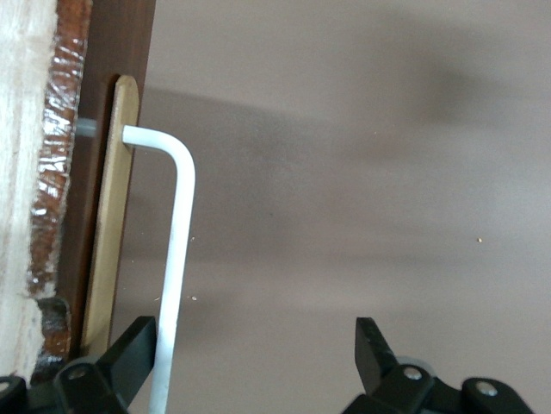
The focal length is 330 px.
As far as I can tell, the point at (276, 59) is 321 millimeters from the camera.
As far as I can tell, the point at (402, 104) is 353 millimeters from the camera.
As far as I can tell, the point at (532, 338) is 396 millimeters from the camera.
As far as I can tell, the point at (88, 339) is 134 millimeters from the camera.
As far as I can tell, the point at (457, 105) is 368 millimeters from the camera.
As far as I can tell, the point at (443, 258) is 367 millimeters from the camera.
The 3D distance between the point at (276, 59) and the point at (532, 338) comes to 434 millimeters.
Taking depth into account, the point at (443, 258) and the point at (25, 204) are 375 millimeters apart.
